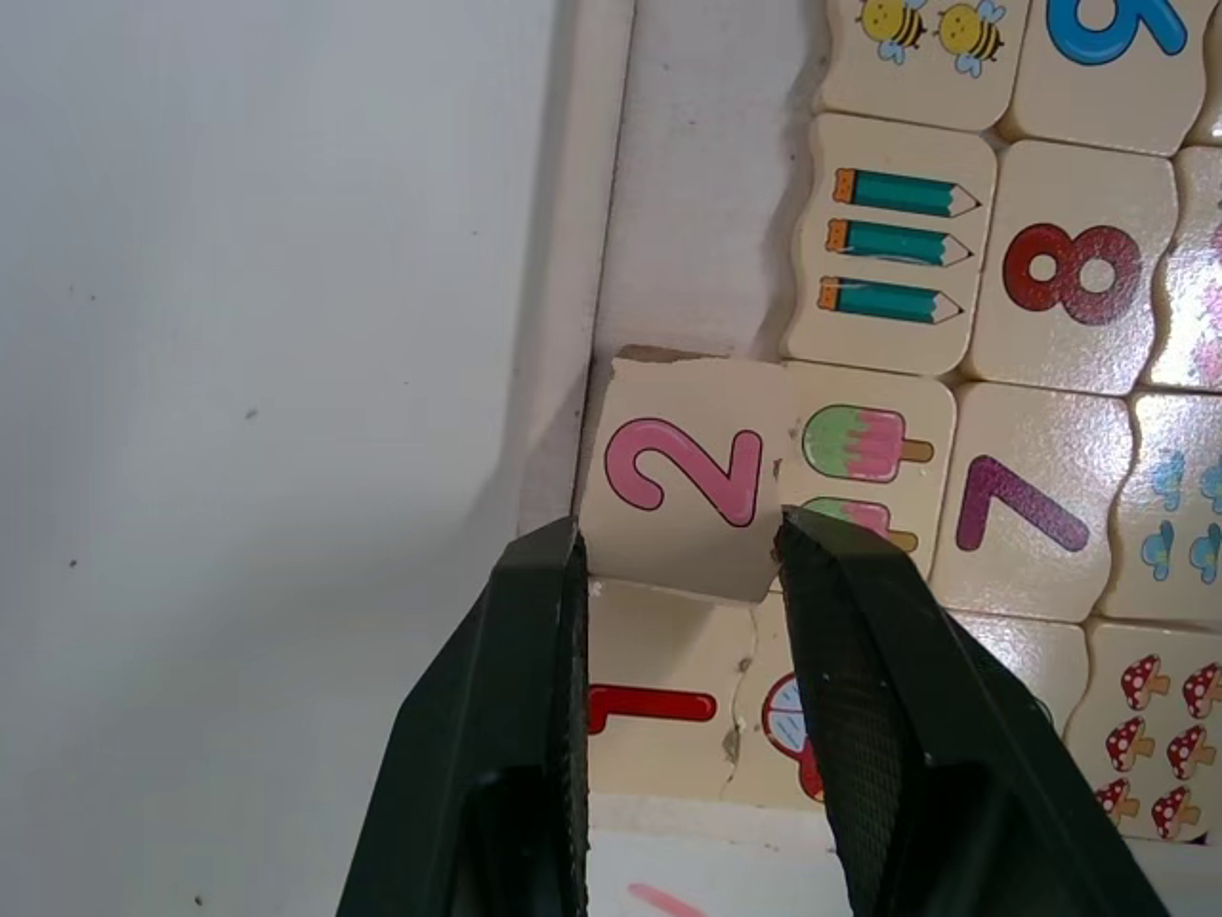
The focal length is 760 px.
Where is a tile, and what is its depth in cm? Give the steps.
Position in the image: (1075, 243)
Edges: (1053, 387), (1094, 152)
Apparent size = √((1094 − 1053)² + (387 − 152)²) = 239 px
Real size ≈ 3.5 cm
Depth = focal length × real size ÷ apparent size = 760 × 3.5 ÷ 239 = 11.1 cm
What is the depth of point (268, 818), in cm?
12.3
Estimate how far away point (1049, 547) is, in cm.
11.7
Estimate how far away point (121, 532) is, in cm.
11.7
